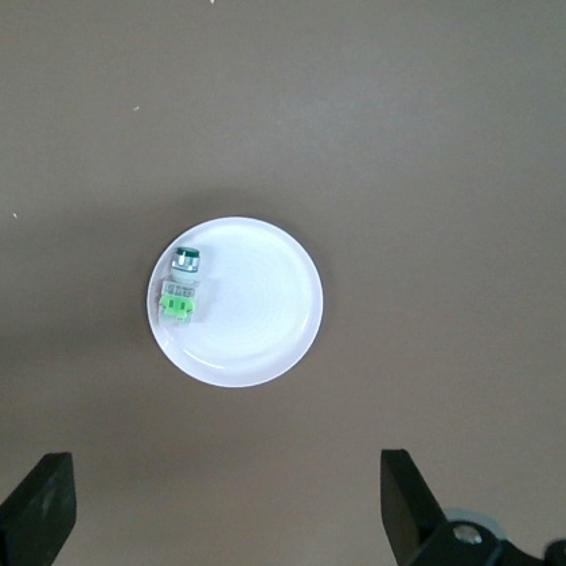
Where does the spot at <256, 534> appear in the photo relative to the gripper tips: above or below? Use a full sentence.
In the photo, the spot at <256, 534> is below the gripper tips.
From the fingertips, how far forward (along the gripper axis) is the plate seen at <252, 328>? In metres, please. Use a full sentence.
The approach depth from the fingertips to the plate seen at <252, 328> is about 0.404 m.
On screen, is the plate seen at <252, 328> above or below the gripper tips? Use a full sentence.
In the frame, the plate seen at <252, 328> is above the gripper tips.
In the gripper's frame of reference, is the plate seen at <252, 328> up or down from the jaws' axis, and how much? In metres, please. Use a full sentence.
For the arm to point straight at the plate seen at <252, 328>, its up/down shift in the tool frame is 0.050 m down.
